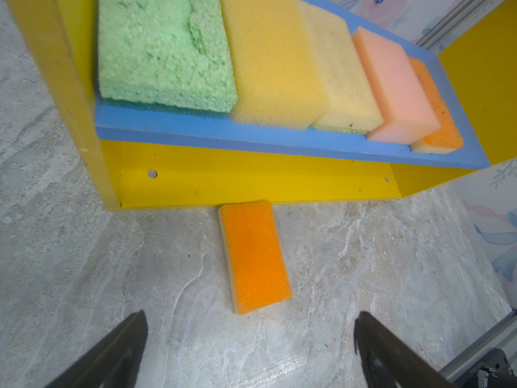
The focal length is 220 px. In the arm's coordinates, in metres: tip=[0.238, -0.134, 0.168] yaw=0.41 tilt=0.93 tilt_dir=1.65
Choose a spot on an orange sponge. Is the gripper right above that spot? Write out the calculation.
Orange sponge: at (441, 142)
Going straight down, the gripper lands at: (188, 309)
Offset right in the image ≈ 0.222 m
Offset up in the image ≈ 0.150 m
Image right, in the arm's axes = (cos(yaw), sin(yaw)) = (cos(0.41), sin(0.41)) = (0.917, 0.399)
Image up, in the arm's axes = (-sin(yaw), cos(yaw)) = (-0.399, 0.917)
Move = offset right * image right + offset up * image up = 0.222 * (0.917, 0.399) + 0.150 * (-0.399, 0.917) = (0.144, 0.226) m
New position = tip + move = (0.238, -0.134) + (0.144, 0.226) = (0.382, 0.092) m
Length of the move = sqrt(0.144^2 + 0.226^2) = 0.268 m
Lined up (within 0.02 m)? 0.268 >= 0.02, so no
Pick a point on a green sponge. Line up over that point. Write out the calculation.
Green sponge: at (163, 50)
Going straight down, the gripper lands at: (188, 309)
Offset right in the image ≈ -0.052 m
Offset up in the image ≈ 0.126 m
Image right, in the arm's axes = (cos(yaw), sin(yaw)) = (cos(0.41), sin(0.41)) = (0.917, 0.399)
Image up, in the arm's axes = (-sin(yaw), cos(yaw)) = (-0.399, 0.917)
Move = offset right * image right + offset up * image up = -0.052 * (0.917, 0.399) + 0.126 * (-0.399, 0.917) = (-0.098, 0.095) m
New position = tip + move = (0.238, -0.134) + (-0.098, 0.095) = (0.140, -0.039) m
Length of the move = sqrt((-0.098)^2 + 0.095^2) = 0.136 m
Already lined up (within 0.02 m)? 0.136 >= 0.02, so no
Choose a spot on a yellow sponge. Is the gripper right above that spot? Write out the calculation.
Yellow sponge: at (353, 115)
Going straight down, the gripper lands at: (188, 309)
Offset right in the image ≈ 0.088 m
Offset up in the image ≈ 0.134 m
Image right, in the arm's axes = (cos(yaw), sin(yaw)) = (cos(0.41), sin(0.41)) = (0.917, 0.399)
Image up, in the arm's axes = (-sin(yaw), cos(yaw)) = (-0.399, 0.917)
Move = offset right * image right + offset up * image up = 0.088 * (0.917, 0.399) + 0.134 * (-0.399, 0.917) = (0.027, 0.158) m
New position = tip + move = (0.238, -0.134) + (0.027, 0.158) = (0.265, 0.024) m
Length of the move = sqrt(0.027^2 + 0.158^2) = 0.160 m
Lined up (within 0.02 m)? 0.160 >= 0.02, so no
